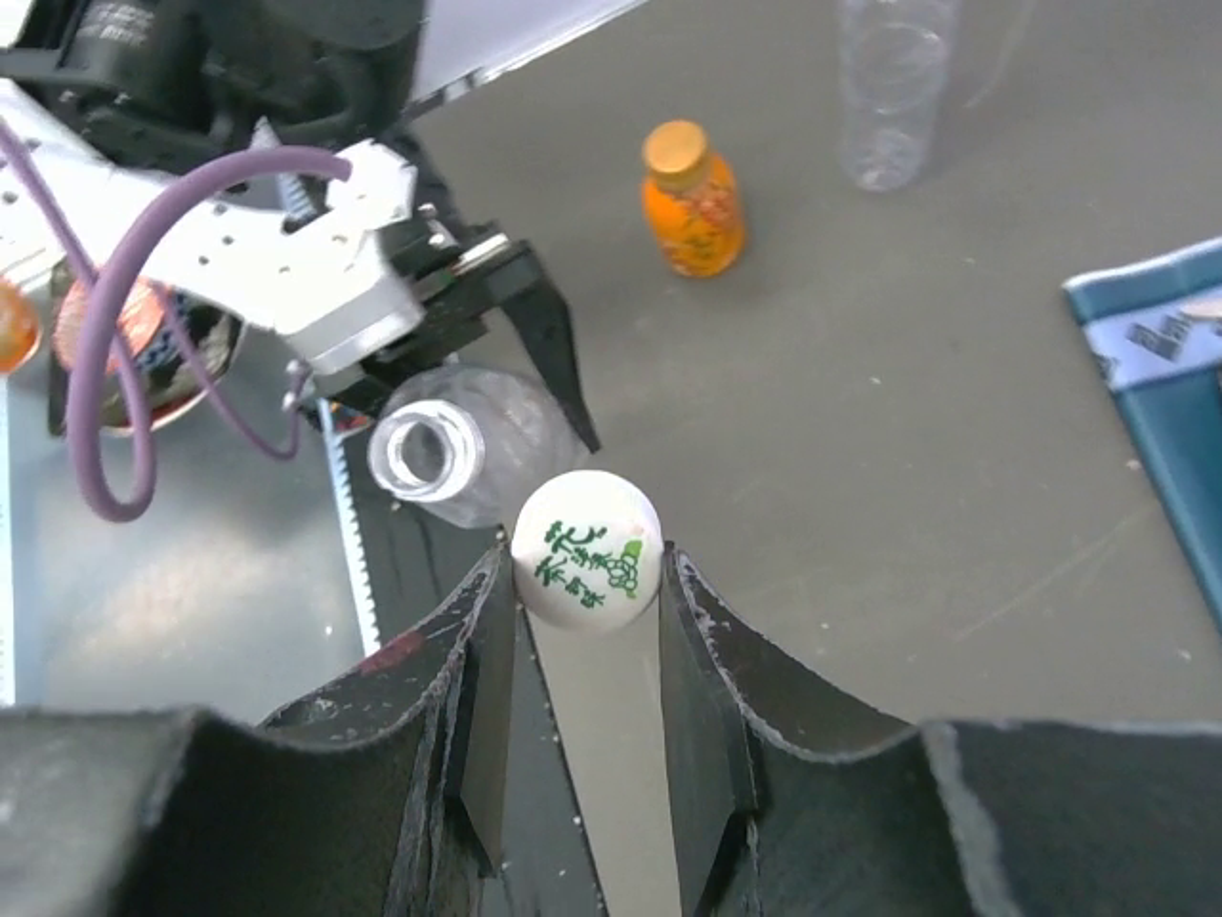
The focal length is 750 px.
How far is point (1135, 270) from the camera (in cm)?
47.8
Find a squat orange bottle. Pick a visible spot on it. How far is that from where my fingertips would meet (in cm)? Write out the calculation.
Where the fingertips would meet: at (592, 566), depth ~ 14.9 cm
Squat orange bottle: at (694, 203), depth ~ 48.4 cm
Ahead = object depth - fingertip depth = 48.4 - 14.9 = 33.5 cm
Right of the fingertips ~ 5.8 cm
Down from the fingertips ~ -19.0 cm
Total distance = sqrt(ahead**2 + right**2 + down**2) = sqrt(33.5**2 + 5.8**2 + (-19.0)**2) = 38.9 cm
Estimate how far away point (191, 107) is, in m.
0.297
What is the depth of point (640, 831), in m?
0.479
